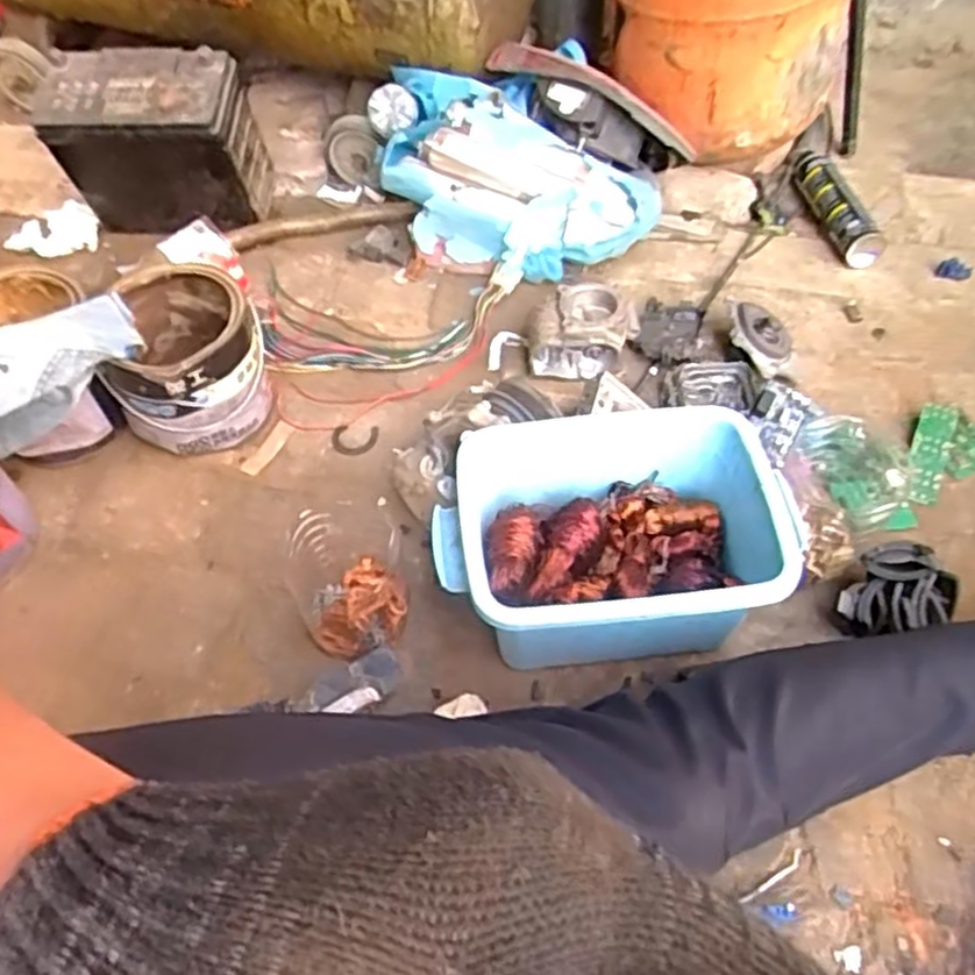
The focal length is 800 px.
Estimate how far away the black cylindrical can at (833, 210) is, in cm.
108.8
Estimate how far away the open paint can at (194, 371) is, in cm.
89.5
